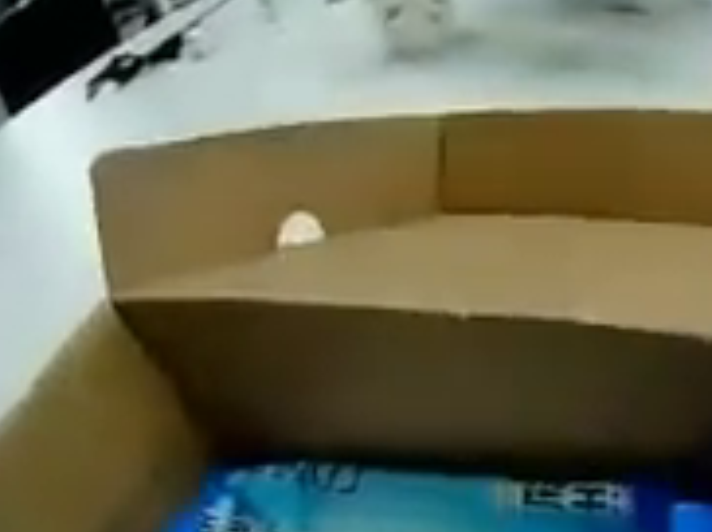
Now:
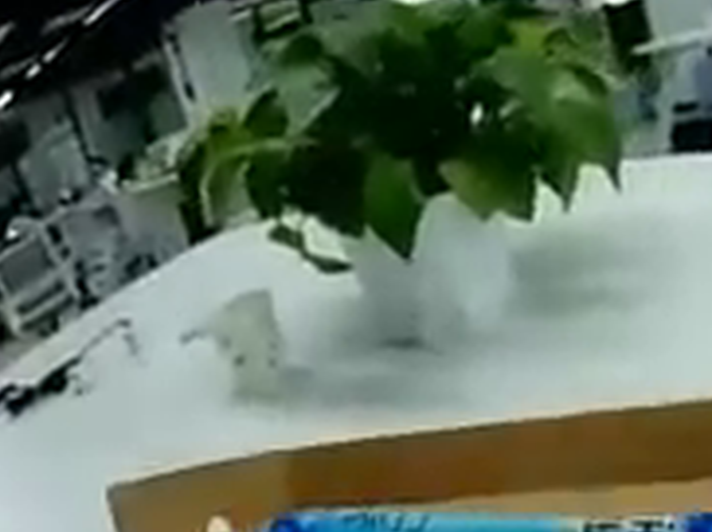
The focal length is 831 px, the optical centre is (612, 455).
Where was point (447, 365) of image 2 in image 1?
[674, 35]
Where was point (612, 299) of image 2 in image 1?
out of view
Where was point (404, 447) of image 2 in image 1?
[632, 130]
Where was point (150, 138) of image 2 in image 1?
out of view
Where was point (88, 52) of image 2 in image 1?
out of view
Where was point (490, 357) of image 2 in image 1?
out of view
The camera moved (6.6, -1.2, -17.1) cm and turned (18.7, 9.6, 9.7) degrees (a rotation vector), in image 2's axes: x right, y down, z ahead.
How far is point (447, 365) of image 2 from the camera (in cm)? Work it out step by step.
Same point in image 1: (674, 35)
Lens distortion: too large to triangulate
Estimated depth ≈ 65.9 cm
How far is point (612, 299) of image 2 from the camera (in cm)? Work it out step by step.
Same point in image 1: out of view, so can't triangulate
Estimated depth ≈ 69.8 cm
